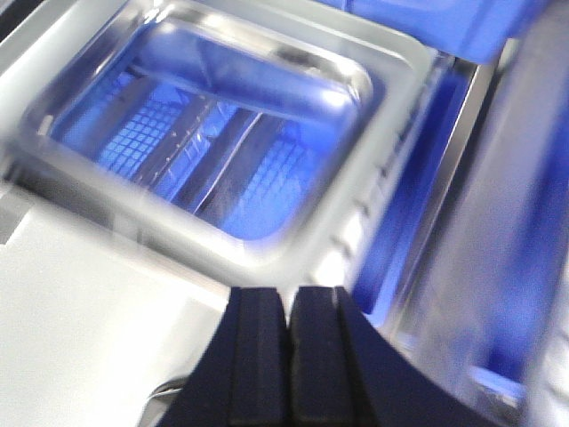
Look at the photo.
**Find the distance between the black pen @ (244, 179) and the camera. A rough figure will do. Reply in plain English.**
No black pen in view, so I can't say.

**is the camera less than 56 cm away from the spot at pixel (290, 114)
Reply YES or NO.**
YES

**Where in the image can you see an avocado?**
I can't spot any avocado.

